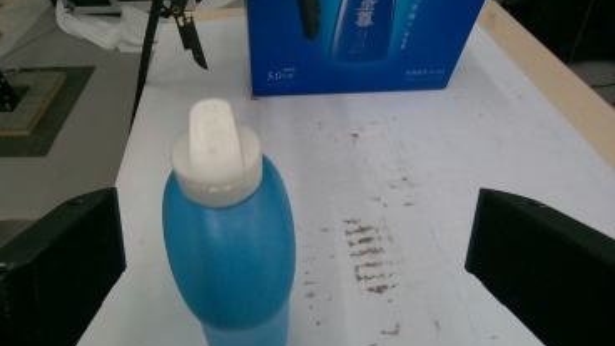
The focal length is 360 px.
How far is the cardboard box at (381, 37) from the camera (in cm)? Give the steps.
Physical size ≈ 24.3 cm
Edge pixels: (249, 37), (467, 37)
Size in pixels = 467 − 249 = 218 px
Distance from the camera = focal length × physical size / size in pixels = 360 × 24.3 / 218 = 40.1 cm
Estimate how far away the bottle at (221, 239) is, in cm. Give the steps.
Physical size ≈ 4.9 cm
Edge pixels: (166, 239), (293, 239)
Size in pixels = 293 − 166 = 127 px
Distance from the camera = focal length × physical size / size in pixels = 360 × 4.9 / 127 = 13.9 cm
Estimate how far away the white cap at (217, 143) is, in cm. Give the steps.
Physical size ≈ 3.9 cm
Edge pixels: (217, 99), (217, 206)
Size in pixels = 206 − 99 = 107 px
Distance from the camera = focal length × physical size / size in pixels = 360 × 3.9 / 107 = 13.1 cm
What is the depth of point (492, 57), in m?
0.502
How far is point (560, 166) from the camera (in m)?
0.366
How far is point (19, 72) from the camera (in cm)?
167.7
